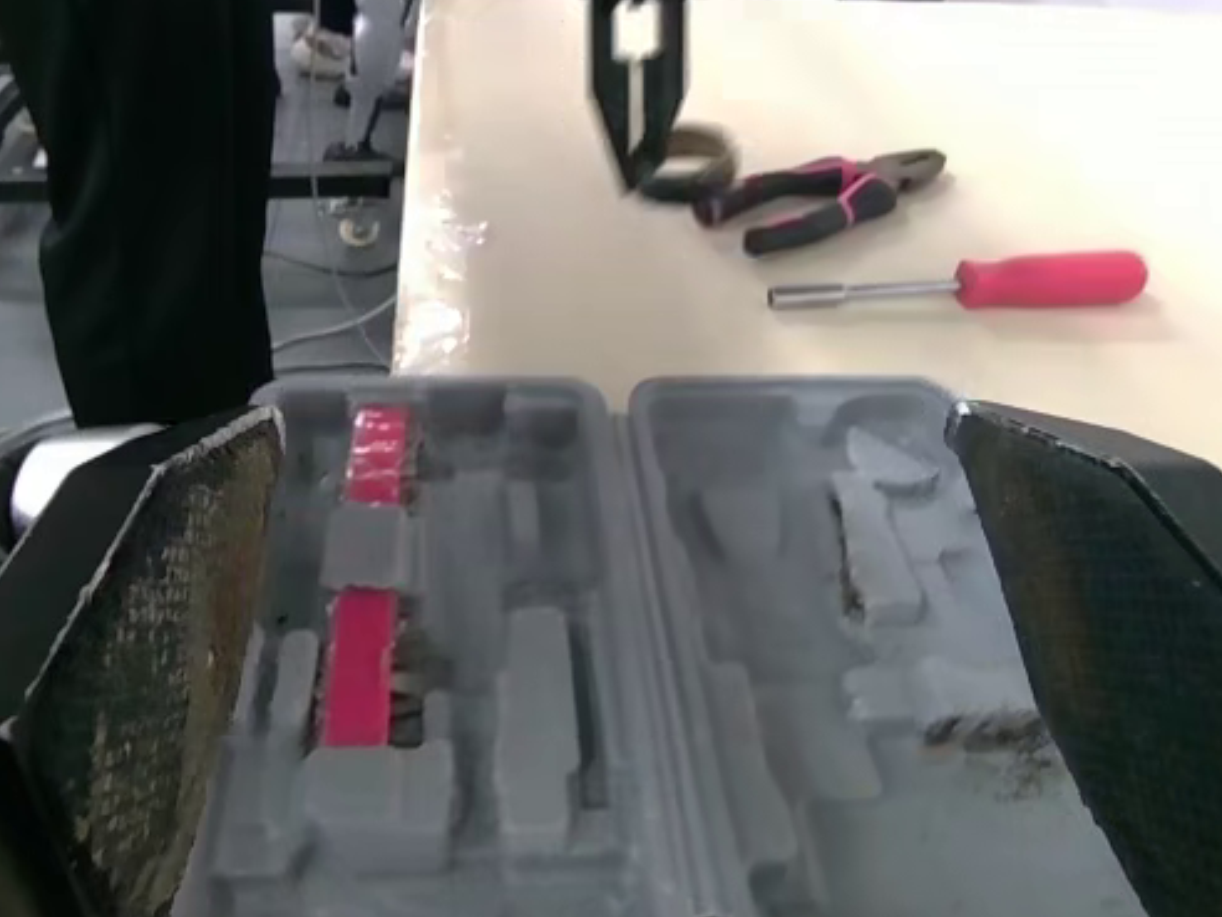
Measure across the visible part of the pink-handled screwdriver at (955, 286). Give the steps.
Actual size ≈ 15.8 cm
Edges: (768, 298), (1145, 275)
Apparent size = √((1145 - 768)² + (298 - 275)²) = 378 px
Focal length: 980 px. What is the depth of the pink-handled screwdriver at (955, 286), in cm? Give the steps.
Depth = focal length × actual size / apparent size = 980 × 15.8 / 378 = 41.0 cm
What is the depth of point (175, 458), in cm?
7.4
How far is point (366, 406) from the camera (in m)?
0.33
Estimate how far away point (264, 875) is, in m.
0.21
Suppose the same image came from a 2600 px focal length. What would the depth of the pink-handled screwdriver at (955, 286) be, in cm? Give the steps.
Depth = focal length × actual size / apparent size = 2600 × 15.8 / 378 = 108.7 cm
